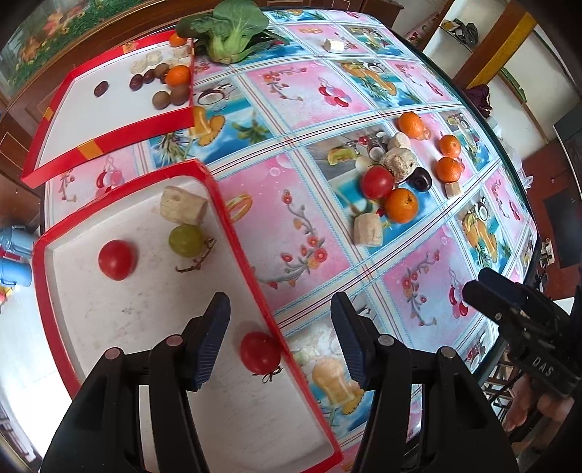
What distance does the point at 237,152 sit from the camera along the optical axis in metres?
0.21

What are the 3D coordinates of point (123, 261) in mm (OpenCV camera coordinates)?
(-120, 17, 141)

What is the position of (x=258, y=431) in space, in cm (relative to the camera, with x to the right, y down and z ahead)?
(-1.9, 16.8, 14.1)

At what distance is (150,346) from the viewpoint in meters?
0.15

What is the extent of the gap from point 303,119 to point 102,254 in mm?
240

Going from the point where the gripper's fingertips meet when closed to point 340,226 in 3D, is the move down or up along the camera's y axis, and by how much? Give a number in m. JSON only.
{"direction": "up", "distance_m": 0.046}

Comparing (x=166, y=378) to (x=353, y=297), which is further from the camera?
(x=353, y=297)

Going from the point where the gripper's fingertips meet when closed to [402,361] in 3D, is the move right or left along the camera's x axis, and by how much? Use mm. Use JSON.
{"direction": "right", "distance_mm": 43}

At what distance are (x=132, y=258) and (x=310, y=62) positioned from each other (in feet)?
1.14

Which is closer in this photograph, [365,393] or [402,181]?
[365,393]

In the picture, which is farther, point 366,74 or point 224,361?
point 366,74

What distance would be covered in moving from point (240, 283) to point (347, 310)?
10.1 cm

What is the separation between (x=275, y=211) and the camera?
19.7cm

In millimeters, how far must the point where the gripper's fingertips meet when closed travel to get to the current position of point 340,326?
45

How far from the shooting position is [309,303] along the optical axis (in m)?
0.18

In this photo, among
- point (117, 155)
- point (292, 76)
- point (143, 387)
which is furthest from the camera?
point (292, 76)

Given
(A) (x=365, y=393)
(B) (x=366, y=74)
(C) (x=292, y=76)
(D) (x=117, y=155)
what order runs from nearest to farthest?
(A) (x=365, y=393), (D) (x=117, y=155), (C) (x=292, y=76), (B) (x=366, y=74)

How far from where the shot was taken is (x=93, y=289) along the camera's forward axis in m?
0.15

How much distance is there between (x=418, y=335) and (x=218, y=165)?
0.26m

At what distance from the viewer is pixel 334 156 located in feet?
0.72

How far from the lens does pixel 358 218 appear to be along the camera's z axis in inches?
7.55

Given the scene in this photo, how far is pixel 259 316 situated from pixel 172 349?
0.11 metres

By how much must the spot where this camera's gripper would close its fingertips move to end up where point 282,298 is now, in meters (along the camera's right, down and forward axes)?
(0.002, 0.015, 0.050)

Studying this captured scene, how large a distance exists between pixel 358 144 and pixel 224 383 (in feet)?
0.89

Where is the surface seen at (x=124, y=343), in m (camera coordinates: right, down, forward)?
(-0.133, 0.090, 0.143)

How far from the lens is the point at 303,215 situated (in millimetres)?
200

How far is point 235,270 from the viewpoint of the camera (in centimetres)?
17.6
